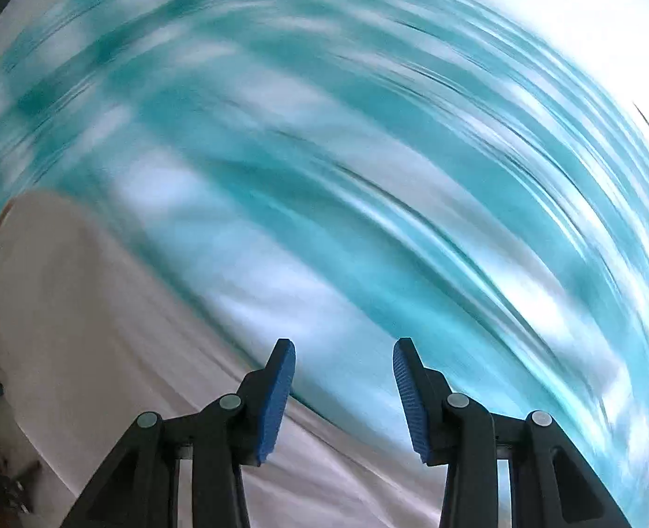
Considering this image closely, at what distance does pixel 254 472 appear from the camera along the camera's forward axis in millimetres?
144

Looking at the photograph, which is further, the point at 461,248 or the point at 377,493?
the point at 461,248

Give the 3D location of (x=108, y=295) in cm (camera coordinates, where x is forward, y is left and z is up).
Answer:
(17.1, 16.3, -2.2)

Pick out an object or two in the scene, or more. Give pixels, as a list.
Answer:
- pants (82, 325)

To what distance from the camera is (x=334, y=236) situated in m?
0.20

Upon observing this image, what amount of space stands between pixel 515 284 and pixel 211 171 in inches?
10.25

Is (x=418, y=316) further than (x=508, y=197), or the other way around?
(x=508, y=197)

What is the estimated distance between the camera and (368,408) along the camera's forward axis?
0.532ft

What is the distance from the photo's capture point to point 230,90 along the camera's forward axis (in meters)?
0.24

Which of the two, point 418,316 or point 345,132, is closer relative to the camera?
point 418,316

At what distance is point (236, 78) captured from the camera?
9.85 inches

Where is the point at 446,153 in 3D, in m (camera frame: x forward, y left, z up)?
(0.236, -0.111, 0.103)

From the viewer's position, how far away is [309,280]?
7.35 inches

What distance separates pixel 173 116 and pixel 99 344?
213 mm

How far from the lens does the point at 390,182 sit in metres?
0.22

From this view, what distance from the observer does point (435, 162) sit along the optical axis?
22.9 centimetres

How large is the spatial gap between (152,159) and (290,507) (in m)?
0.29

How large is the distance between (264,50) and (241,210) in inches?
9.10
